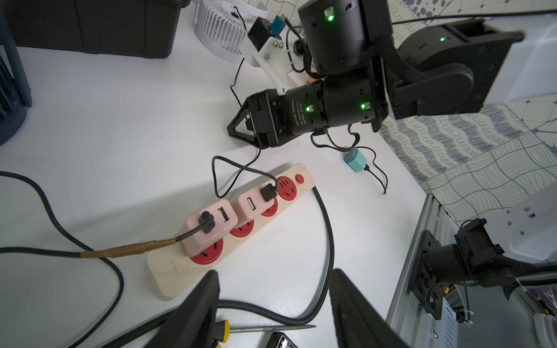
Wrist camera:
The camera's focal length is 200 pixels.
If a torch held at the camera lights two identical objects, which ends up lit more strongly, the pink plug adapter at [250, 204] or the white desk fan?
the pink plug adapter
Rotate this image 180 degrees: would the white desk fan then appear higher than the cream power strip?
no
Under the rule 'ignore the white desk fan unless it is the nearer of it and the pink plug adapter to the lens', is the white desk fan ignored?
yes
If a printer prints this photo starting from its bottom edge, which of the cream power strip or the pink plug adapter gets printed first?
the cream power strip
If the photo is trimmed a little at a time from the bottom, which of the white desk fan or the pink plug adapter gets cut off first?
the pink plug adapter
